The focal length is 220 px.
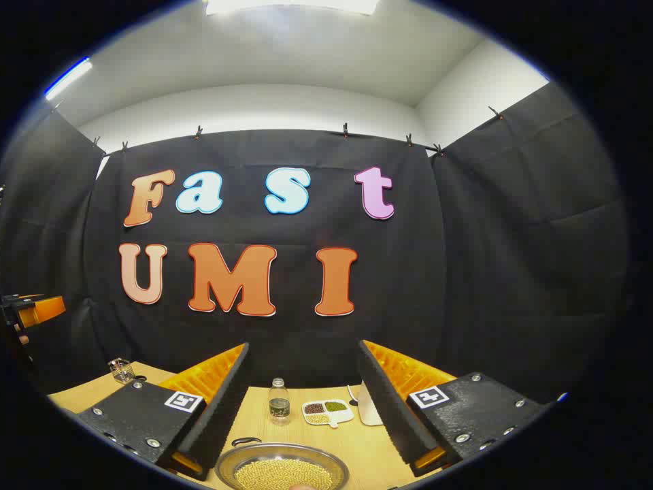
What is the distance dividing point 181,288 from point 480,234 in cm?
123.6

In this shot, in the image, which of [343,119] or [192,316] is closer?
[192,316]

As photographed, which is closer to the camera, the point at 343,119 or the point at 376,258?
the point at 376,258

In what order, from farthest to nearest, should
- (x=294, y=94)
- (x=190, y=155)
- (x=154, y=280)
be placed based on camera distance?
(x=294, y=94), (x=190, y=155), (x=154, y=280)

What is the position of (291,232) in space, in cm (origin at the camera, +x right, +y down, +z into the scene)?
(-13.3, -5.5, 81.9)

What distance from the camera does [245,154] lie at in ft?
2.796

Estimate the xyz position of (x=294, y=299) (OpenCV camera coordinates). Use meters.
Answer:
(-0.120, 0.234, 0.799)

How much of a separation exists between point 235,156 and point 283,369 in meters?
1.076

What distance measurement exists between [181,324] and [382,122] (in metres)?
2.390

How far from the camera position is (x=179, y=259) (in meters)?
0.711

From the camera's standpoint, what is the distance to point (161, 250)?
2.266 feet

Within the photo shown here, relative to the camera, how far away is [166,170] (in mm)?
768

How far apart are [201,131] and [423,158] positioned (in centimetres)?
119.4

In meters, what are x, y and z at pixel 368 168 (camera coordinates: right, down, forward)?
(0.197, -0.391, 0.921)

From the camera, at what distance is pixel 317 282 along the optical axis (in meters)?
0.823

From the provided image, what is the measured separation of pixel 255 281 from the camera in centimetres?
77.0

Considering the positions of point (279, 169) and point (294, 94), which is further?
point (294, 94)

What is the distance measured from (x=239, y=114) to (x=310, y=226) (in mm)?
1626

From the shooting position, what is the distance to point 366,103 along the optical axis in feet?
5.937

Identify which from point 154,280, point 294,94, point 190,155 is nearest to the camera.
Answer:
point 154,280

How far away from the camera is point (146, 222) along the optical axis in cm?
69.9

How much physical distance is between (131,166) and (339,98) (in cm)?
204.7

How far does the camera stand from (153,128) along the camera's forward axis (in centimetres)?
113.3
